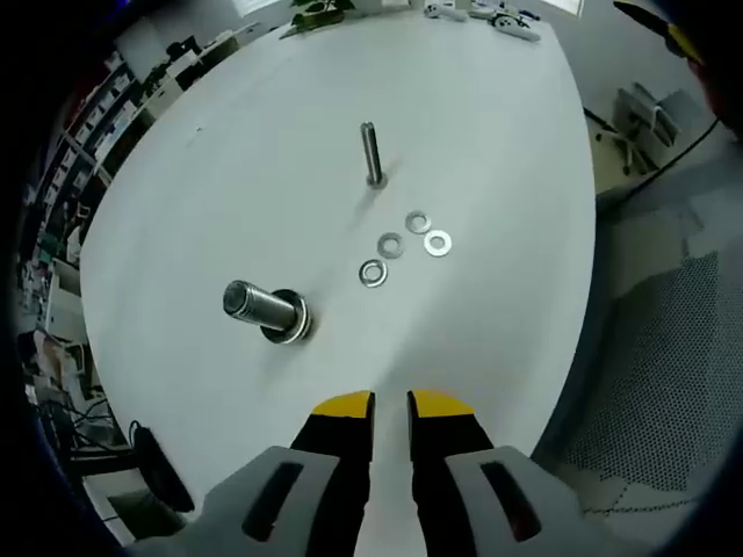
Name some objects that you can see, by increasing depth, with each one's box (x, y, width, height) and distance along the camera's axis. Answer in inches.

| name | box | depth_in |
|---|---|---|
| large metal bolt | [223, 280, 88, 63] | 5.3 |
| metal washer | [377, 232, 27, 27] | 7.0 |
| metal washer | [405, 210, 27, 24] | 7.1 |
| large metal bolt | [361, 122, 26, 67] | 7.2 |

